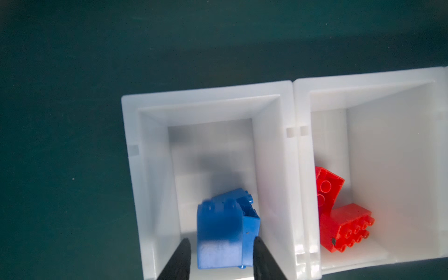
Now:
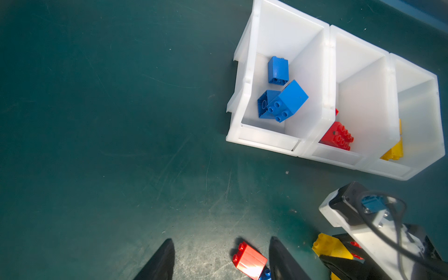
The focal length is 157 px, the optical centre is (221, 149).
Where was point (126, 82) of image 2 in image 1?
[42, 246]
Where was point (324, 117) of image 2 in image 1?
[301, 277]
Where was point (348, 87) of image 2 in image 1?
[361, 123]
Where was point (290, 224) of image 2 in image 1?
out of view
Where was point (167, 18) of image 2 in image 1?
[56, 134]
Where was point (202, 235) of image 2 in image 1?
out of view
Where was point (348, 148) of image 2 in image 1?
[366, 233]
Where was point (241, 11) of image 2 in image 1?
[156, 62]
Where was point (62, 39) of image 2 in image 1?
out of view
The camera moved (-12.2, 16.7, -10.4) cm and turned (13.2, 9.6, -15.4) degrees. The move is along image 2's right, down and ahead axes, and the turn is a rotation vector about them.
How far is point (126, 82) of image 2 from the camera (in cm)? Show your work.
In image 1: (42, 246)
Lens distortion: small, but non-square pixels can throw off triangulation
Estimated depth ≈ 22.6 cm
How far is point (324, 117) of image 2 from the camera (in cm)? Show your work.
In image 1: (301, 277)
Lens distortion: small, but non-square pixels can throw off triangulation
Estimated depth ≈ 20.5 cm
